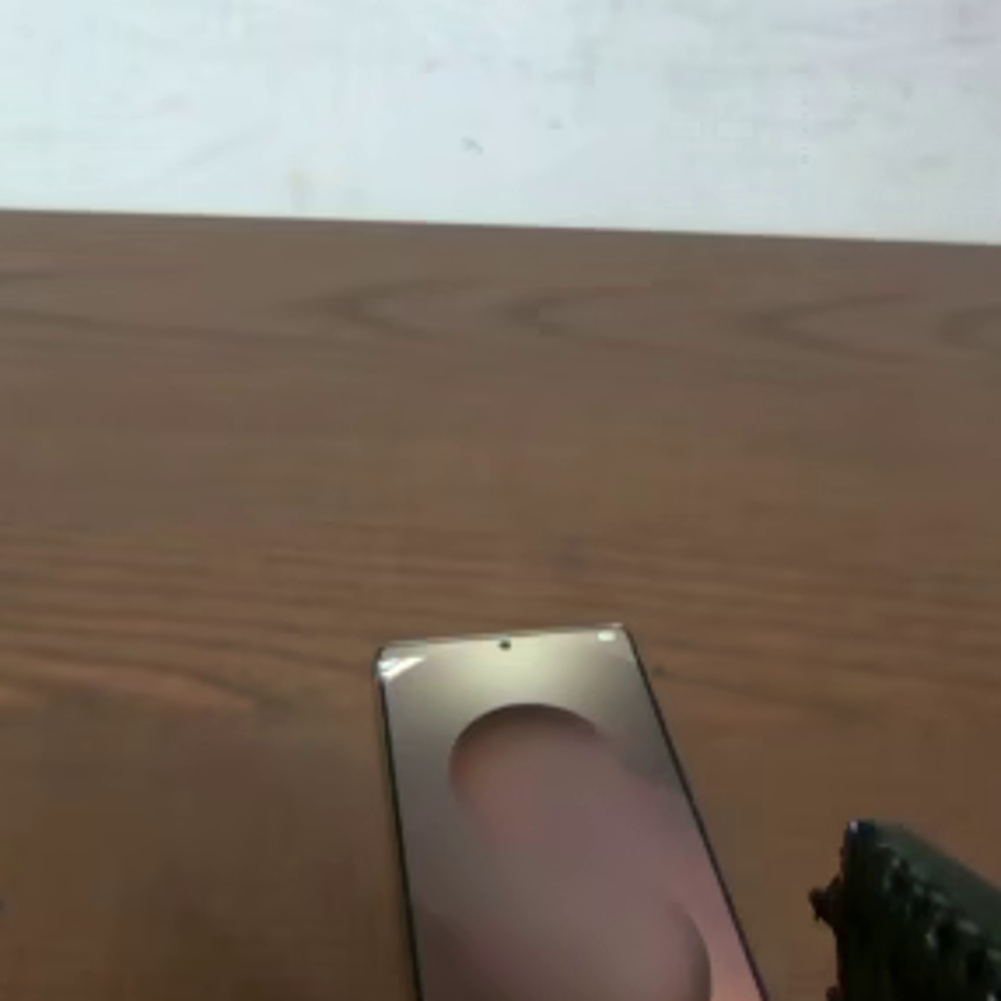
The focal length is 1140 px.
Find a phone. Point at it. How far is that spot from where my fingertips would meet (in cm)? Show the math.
Where the fingertips would meet: at (425, 884), depth ≈ 9.5 cm
Phone: at (586, 981), depth ≈ 25.0 cm
Ahead = object depth - fingertip depth = 25.0 - 9.5 = 15.5 cm
Right of the fingertips ≈ 3.4 cm
Down from the fingertips ≈ 7.6 cm
Distance = √(ahead² + right² + down²) = √(15.5² + 3.4² + 7.6²) = 17.6 cm
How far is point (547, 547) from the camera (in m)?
0.388
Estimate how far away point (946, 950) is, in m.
0.076
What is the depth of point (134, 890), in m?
0.274
